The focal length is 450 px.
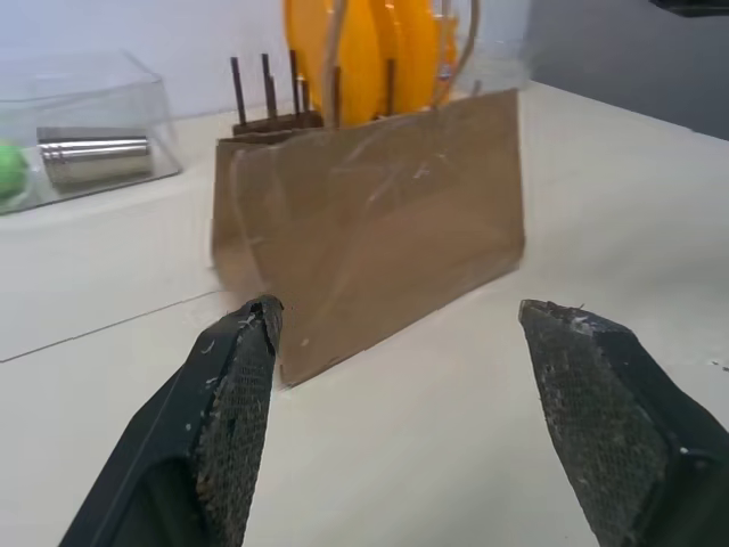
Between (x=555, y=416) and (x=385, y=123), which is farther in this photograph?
(x=385, y=123)

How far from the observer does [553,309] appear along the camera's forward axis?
0.093 meters

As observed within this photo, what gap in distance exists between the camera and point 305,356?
0.256 m

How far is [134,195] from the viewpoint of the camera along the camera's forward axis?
1.465 ft

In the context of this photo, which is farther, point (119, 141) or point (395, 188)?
point (119, 141)

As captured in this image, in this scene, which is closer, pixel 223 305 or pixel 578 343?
pixel 578 343

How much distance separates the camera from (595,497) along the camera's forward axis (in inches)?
2.88

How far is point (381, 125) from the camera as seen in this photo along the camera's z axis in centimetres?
24.3

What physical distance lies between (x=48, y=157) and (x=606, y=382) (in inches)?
19.20

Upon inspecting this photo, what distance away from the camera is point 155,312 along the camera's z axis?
312 mm

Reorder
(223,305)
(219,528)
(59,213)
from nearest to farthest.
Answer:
(219,528) → (223,305) → (59,213)

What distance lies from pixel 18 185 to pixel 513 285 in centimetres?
43.7

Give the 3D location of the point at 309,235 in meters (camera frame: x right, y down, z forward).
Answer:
(-0.030, -0.022, 0.237)

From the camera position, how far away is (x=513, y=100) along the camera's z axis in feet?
0.982

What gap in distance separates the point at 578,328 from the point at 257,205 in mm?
169

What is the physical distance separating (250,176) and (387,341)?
5.49 inches

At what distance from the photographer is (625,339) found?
0.074m

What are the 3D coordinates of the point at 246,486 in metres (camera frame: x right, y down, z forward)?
(-0.020, 0.035, 0.076)

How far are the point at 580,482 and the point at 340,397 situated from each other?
19.0 centimetres

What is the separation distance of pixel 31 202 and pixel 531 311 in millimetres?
473

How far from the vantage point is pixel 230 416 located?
69 millimetres

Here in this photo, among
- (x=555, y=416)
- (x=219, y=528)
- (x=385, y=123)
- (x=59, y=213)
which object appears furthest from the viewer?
(x=59, y=213)

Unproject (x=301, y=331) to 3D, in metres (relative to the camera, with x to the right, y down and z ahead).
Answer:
(-0.036, 0.029, 0.249)
